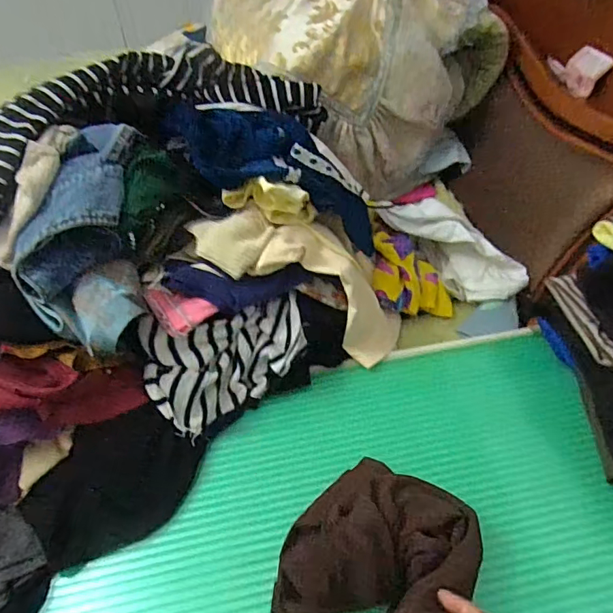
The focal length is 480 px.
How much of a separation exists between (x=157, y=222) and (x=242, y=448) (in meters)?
0.308

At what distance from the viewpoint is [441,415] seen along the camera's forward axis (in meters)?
0.656

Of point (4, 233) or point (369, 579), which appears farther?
point (4, 233)

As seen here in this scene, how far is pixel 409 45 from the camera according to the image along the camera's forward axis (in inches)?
32.55

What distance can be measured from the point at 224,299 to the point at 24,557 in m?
0.350

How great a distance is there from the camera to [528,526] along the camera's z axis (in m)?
0.563

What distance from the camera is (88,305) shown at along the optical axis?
0.556 metres

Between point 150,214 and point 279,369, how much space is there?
257 mm

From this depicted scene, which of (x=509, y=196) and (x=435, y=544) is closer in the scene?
(x=435, y=544)

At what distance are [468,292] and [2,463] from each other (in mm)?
698

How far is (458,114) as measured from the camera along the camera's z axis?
3.165 feet

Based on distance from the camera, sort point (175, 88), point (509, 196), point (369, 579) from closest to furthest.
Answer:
point (369, 579)
point (175, 88)
point (509, 196)

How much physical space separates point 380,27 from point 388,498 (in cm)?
75.4

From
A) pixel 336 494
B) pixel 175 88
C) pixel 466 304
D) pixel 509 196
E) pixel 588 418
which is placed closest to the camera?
pixel 336 494

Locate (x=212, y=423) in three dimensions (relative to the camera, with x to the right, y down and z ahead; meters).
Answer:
(-0.121, 0.152, 0.623)

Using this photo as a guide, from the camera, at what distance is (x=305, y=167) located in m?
0.639

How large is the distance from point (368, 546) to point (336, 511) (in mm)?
71

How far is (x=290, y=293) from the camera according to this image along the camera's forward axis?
2.168 feet

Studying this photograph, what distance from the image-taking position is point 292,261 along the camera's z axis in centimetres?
62.6

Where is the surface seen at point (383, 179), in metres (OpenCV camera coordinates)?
(0.154, -0.254, 0.962)

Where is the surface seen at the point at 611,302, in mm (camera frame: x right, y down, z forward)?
(389, -5, 615)

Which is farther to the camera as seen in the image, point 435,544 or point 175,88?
point 175,88

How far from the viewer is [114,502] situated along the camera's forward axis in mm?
545
